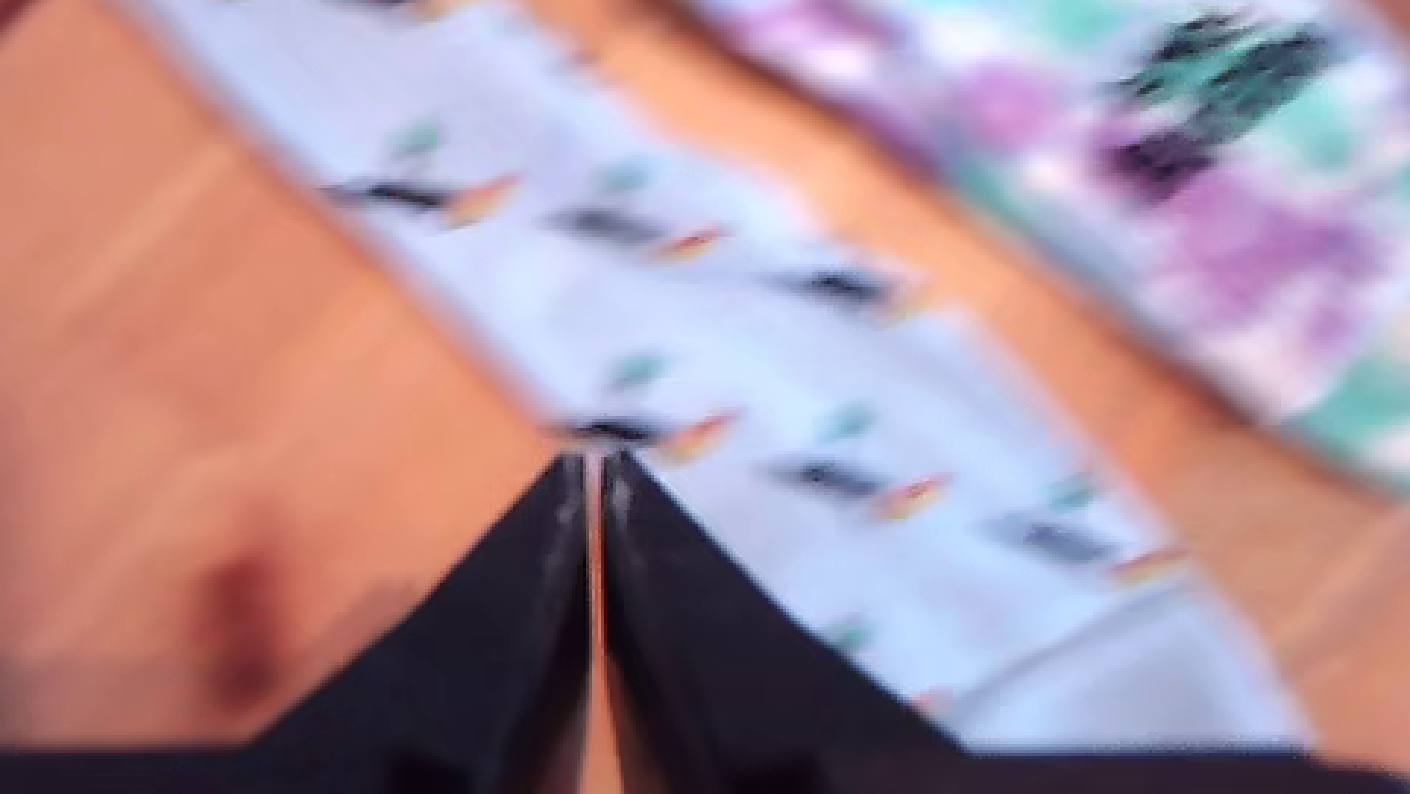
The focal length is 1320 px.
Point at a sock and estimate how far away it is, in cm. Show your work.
Position in the image: (658, 300)
Edges: (511, 379), (702, 153)
Span in the image = √((702 − 511)² + (379 − 153)²) = 296 px
Physical span ≈ 5.9 cm
Depth = focal length × physical span / span in the image = 1320 × 5.9 / 296 = 26.3 cm
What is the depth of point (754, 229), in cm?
25.7
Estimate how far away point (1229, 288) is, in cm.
25.0
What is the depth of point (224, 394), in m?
0.261
